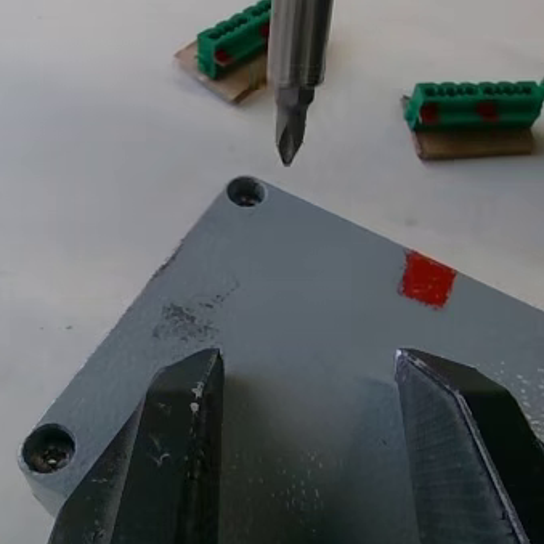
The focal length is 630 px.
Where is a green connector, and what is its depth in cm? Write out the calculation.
Location: (228, 44)
Edges: (227, 20), (248, 60)
Apparent span = √((248 − 227)² + (60 − 20)²) = 45 px
Physical span ≈ 1.5 cm
Distance from the camera = focal length × physical span / apparent span = 630 × 1.5 / 45 = 21.0 cm
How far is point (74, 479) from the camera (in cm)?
9.4
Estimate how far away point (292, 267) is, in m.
0.12
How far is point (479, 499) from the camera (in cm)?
6.9
